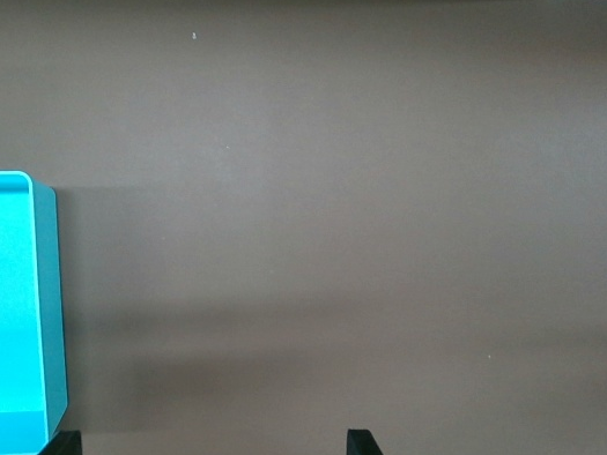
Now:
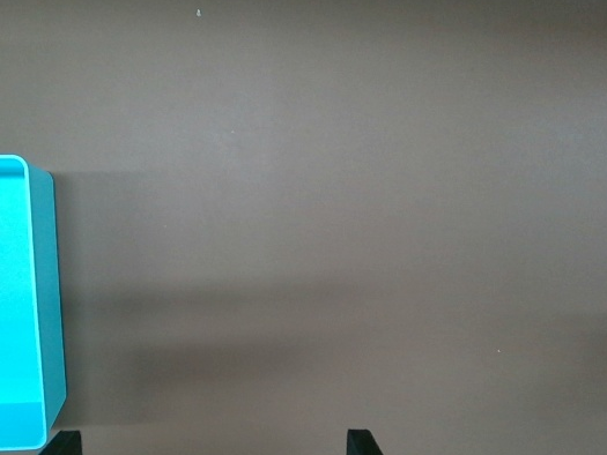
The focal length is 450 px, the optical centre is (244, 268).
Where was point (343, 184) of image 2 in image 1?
[336, 196]
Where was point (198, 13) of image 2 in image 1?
[193, 36]
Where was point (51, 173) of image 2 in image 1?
[53, 188]
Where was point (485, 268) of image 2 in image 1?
[475, 276]
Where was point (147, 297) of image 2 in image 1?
[146, 307]
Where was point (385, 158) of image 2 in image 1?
[376, 171]
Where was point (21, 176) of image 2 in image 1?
[25, 191]
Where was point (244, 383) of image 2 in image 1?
[242, 391]
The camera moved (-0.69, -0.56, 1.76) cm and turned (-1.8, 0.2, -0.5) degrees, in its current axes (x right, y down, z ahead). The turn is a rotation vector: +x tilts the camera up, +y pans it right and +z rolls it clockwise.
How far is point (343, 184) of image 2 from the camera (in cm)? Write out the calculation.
Same point in image 1: (336, 196)
Lens distortion: small
With the camera's turn undone = (336, 196) rotated by (1.8, -0.2, 0.5) degrees = (336, 182)
Shift in x = 336 - 343 = -7 px, too small to triangulate
Estimated depth ≈ 58.1 cm
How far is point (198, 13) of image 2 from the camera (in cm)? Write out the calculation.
Same point in image 1: (193, 36)
Lens distortion: small
With the camera's turn undone = (193, 36) rotated by (1.8, -0.2, 0.5) degrees = (193, 17)
Shift in x = 193 - 198 = -5 px, too small to triangulate
Estimated depth ≈ 53.7 cm
